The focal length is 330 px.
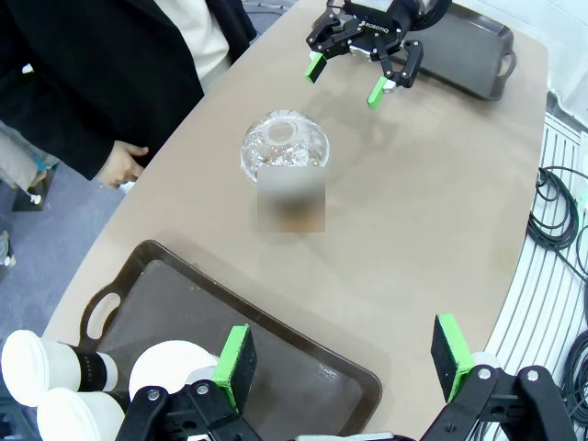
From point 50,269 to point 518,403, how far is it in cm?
195.4

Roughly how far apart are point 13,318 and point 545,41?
271.6 centimetres

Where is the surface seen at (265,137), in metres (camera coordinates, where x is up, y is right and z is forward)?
(0.085, -0.027, 0.314)

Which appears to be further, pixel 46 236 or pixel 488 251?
pixel 46 236

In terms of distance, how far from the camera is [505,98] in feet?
1.657

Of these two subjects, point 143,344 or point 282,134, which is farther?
point 143,344

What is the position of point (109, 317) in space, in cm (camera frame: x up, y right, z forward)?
(-14.0, -27.9, 43.9)

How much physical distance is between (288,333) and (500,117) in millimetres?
506

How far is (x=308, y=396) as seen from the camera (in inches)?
14.96

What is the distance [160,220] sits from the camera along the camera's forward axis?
49.1 cm

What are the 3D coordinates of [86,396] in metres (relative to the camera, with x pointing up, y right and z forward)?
(-0.176, -0.213, 0.263)

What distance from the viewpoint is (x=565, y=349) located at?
0.468m

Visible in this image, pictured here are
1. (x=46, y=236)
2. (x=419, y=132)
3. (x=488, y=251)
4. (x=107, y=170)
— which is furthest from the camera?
(x=46, y=236)

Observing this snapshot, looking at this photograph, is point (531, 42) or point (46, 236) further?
point (46, 236)

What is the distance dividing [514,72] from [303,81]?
1.443 feet

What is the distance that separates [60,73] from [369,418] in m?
0.669

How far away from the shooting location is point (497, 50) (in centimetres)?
54.8

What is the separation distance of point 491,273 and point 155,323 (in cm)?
48.2

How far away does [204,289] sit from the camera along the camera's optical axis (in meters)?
0.443

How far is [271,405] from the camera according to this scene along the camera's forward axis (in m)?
0.380

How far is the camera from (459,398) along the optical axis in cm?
7.3

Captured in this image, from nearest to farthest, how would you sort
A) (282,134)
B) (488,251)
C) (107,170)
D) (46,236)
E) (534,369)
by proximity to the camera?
(534,369) < (282,134) < (488,251) < (107,170) < (46,236)

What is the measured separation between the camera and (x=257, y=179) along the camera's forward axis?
319 mm
